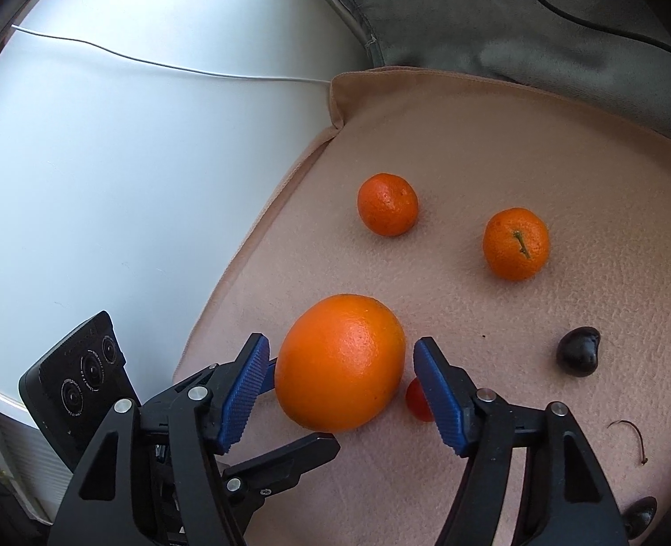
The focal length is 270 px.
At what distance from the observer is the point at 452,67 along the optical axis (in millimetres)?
176

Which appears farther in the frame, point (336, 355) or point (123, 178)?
point (123, 178)

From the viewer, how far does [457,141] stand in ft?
0.56

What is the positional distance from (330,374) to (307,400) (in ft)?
0.05

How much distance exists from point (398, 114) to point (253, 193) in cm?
16.1

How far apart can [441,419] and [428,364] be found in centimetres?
2.2

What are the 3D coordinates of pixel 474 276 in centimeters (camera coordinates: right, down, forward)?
(7.7, 0.2, 13.7)

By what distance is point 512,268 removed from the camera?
4.33 inches

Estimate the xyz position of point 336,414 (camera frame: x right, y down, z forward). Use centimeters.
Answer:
(0.0, 6.2, 10.8)

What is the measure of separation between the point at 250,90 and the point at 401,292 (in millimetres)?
218

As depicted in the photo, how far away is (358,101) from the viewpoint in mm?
239

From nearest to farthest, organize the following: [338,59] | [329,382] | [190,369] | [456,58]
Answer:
1. [329,382]
2. [456,58]
3. [338,59]
4. [190,369]

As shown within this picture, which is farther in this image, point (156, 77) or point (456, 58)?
point (456, 58)

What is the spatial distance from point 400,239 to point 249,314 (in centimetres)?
14.4

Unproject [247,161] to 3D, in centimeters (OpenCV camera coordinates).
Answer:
(-8.5, -10.7, 23.6)

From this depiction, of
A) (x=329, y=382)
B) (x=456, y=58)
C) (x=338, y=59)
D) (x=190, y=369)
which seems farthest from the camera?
(x=190, y=369)

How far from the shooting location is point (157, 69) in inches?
5.47

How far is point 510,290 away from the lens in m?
0.12

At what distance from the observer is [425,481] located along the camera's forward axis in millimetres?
105

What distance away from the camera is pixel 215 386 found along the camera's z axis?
0.08 meters

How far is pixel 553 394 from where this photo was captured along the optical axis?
89 mm

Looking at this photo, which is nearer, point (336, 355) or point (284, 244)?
point (336, 355)

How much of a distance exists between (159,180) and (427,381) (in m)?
0.24
